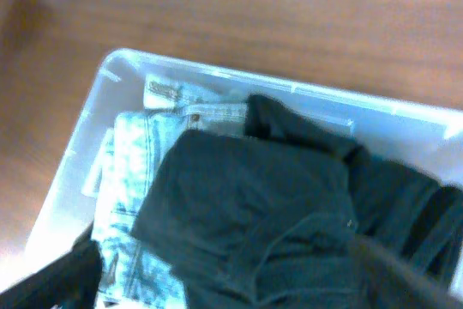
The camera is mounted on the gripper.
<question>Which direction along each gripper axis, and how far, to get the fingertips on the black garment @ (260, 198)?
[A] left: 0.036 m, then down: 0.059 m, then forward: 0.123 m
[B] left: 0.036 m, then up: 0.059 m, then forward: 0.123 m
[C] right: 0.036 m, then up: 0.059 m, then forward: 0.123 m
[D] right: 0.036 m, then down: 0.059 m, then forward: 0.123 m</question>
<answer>[D]</answer>
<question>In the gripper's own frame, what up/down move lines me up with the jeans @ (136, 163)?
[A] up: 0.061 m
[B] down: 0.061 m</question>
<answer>[B]</answer>
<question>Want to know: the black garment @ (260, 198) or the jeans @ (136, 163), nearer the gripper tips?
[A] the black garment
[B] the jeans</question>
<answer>[A]</answer>
